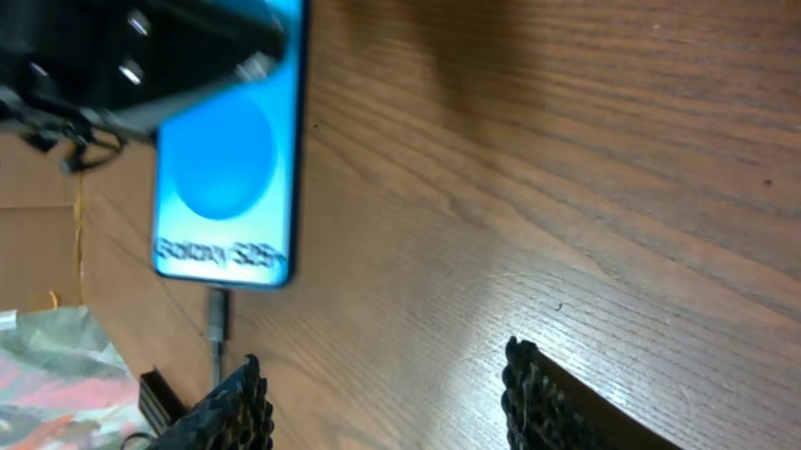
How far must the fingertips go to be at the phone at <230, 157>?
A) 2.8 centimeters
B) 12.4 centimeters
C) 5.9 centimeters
B)
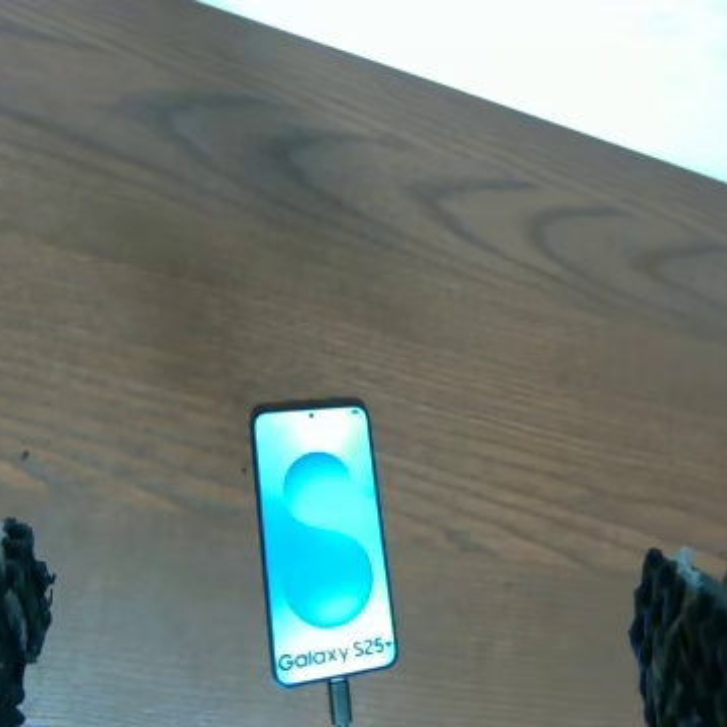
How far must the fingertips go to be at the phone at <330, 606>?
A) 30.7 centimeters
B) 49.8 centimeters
A)
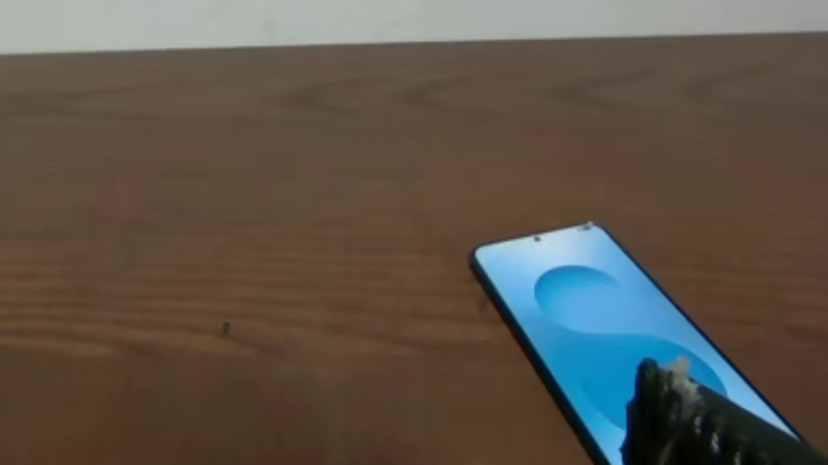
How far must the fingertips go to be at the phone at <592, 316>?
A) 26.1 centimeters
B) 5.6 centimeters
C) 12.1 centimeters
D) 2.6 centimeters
A)
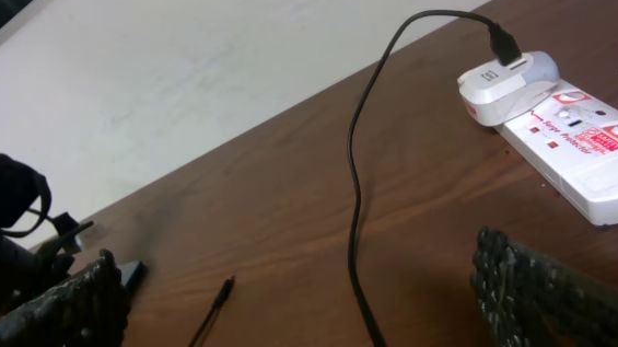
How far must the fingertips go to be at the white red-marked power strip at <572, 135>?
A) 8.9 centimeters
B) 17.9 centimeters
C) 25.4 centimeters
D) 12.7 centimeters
C)
